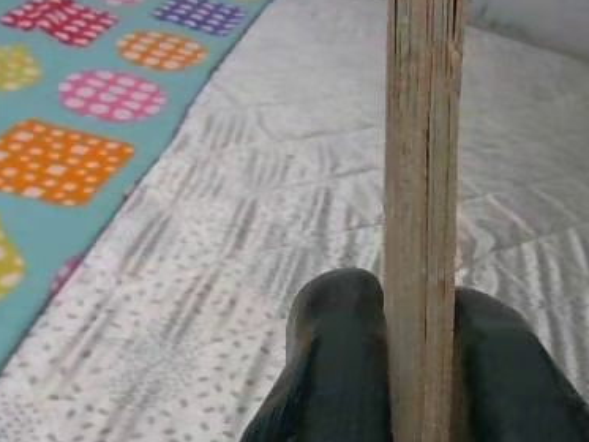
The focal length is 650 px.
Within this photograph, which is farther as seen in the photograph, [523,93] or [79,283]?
[523,93]

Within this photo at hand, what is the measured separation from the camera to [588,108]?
1.142 metres

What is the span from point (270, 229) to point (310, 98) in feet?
1.068

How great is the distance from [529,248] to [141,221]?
439mm

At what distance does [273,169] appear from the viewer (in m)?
0.778

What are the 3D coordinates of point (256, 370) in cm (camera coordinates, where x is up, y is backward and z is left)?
(-12.4, -52.8, 3.1)

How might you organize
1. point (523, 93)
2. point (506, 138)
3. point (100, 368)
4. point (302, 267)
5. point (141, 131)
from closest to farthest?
point (100, 368), point (302, 267), point (141, 131), point (506, 138), point (523, 93)

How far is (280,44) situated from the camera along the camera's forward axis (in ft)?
3.540

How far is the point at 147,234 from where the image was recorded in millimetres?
646

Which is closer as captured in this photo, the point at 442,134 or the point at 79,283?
the point at 442,134

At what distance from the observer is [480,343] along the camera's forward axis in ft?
0.235

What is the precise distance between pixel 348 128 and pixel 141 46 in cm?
32.6

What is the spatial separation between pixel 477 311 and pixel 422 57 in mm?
32

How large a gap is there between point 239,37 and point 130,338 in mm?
659

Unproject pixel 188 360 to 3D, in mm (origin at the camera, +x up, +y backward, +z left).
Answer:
(-114, -526, 85)

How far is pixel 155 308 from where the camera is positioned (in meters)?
0.569

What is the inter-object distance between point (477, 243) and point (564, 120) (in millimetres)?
471

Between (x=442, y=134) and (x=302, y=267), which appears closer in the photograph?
(x=442, y=134)

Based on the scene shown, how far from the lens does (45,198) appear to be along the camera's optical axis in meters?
0.667

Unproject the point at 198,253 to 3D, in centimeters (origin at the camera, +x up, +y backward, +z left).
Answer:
(-3.2, -63.5, 9.2)

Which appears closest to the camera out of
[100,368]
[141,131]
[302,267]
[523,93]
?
[100,368]

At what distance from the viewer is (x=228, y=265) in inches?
24.68

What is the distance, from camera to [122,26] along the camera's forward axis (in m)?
1.007
